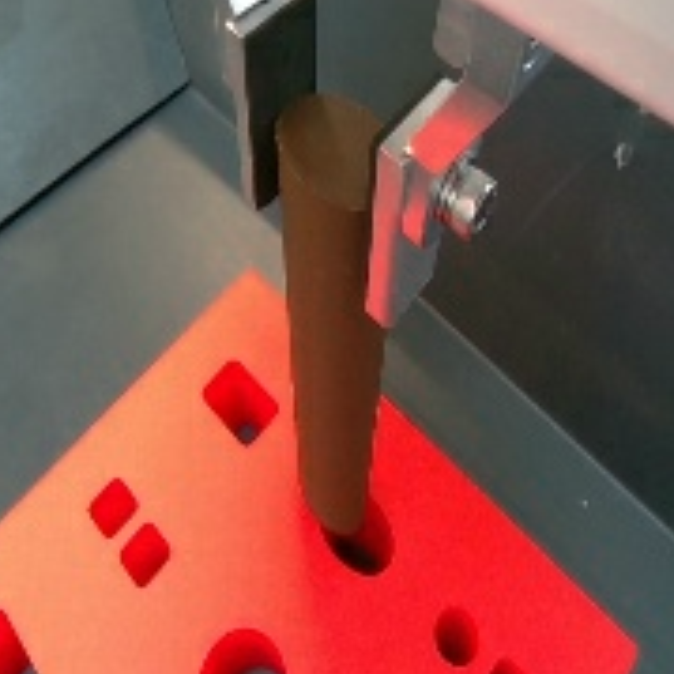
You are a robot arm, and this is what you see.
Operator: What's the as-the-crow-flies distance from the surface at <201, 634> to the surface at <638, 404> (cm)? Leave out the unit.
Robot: 22.7
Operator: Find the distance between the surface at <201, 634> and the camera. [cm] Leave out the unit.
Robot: 23.8
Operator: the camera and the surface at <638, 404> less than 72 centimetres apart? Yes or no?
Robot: Yes.
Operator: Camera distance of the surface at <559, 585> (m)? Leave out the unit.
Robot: 0.250
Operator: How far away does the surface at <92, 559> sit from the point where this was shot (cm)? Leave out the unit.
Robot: 25.2
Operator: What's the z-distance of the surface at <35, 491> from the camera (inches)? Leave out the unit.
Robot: 10.5
